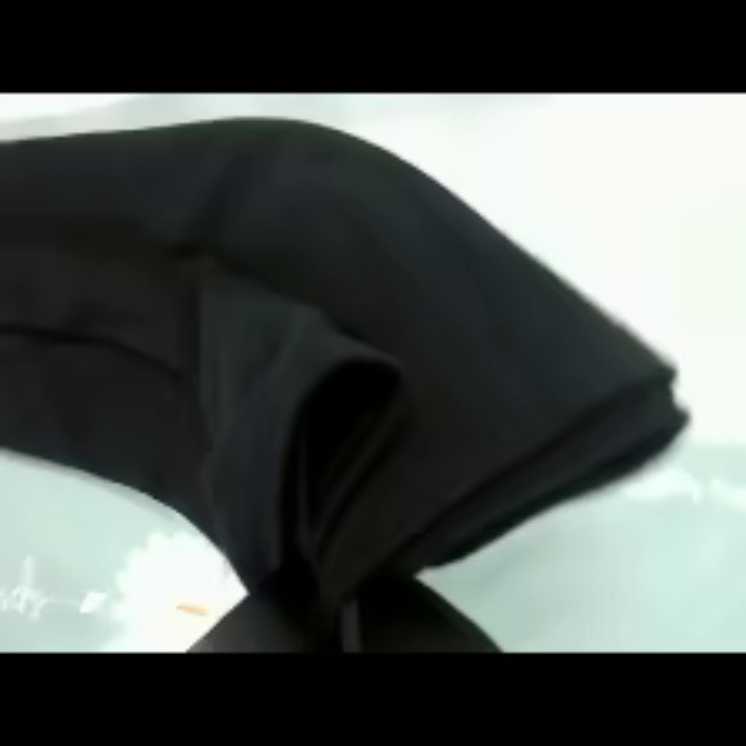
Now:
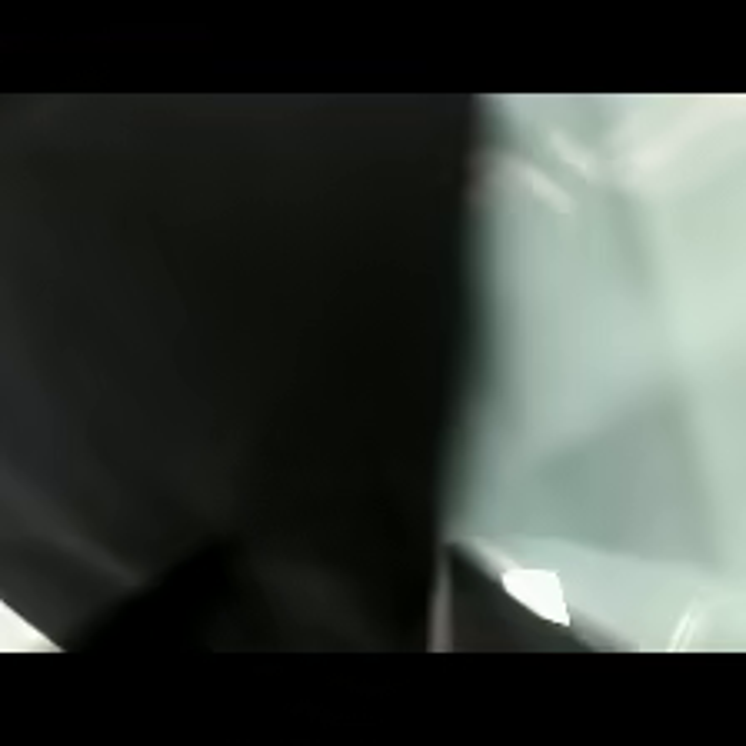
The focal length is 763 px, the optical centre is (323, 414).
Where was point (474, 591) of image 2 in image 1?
on the gripper
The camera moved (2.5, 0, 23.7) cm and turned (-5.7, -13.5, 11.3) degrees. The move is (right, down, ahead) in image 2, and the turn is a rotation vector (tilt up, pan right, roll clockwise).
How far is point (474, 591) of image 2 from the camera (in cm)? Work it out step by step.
Match in image 1: it moves with the camera, so can't triangulate
Estimated depth ≈ 16.1 cm
